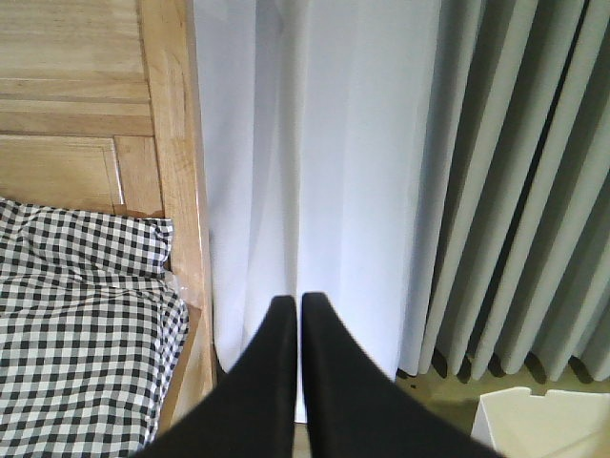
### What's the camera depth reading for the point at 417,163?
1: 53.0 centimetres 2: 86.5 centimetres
2

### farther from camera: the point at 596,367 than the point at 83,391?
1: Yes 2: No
1

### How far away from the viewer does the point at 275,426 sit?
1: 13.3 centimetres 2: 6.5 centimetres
2

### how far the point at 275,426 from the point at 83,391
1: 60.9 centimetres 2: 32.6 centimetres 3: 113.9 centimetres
1

